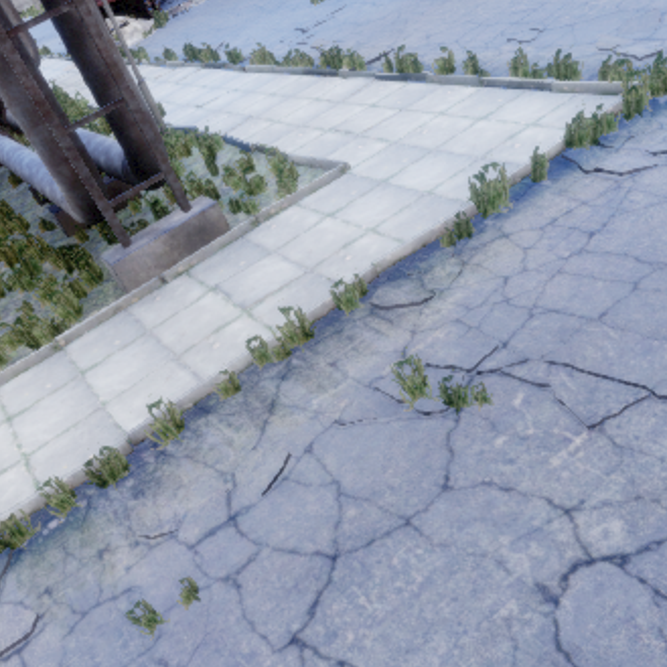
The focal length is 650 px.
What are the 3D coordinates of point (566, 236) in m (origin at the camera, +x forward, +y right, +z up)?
(7.09, 2.52, 0.99)

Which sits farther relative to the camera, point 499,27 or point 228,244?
point 499,27

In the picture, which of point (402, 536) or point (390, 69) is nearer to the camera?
point (402, 536)

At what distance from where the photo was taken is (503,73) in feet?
38.8

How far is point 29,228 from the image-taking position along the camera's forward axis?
14.0m

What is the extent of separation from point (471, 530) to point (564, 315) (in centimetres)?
251

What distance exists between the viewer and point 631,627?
3.50 m

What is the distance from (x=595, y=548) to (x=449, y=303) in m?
3.33

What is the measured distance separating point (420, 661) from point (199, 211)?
7.38 metres

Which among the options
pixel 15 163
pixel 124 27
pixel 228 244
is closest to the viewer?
pixel 228 244

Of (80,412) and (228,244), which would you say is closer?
(80,412)

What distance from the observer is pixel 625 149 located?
26.9ft

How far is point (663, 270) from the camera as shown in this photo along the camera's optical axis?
19.9 feet

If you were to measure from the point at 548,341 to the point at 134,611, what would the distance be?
4.18 metres

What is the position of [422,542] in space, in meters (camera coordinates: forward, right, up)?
(4.49, 0.65, -1.52)

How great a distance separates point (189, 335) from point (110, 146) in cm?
481

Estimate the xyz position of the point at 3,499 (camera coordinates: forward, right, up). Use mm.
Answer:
(6696, -3417, -1764)

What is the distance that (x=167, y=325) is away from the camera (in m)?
8.58

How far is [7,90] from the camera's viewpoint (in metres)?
8.65

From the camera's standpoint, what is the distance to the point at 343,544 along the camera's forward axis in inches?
186

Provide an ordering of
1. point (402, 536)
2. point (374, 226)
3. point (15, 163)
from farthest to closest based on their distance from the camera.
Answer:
point (15, 163) > point (374, 226) > point (402, 536)

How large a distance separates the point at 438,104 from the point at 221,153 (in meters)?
4.50

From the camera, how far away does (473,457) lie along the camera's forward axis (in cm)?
499
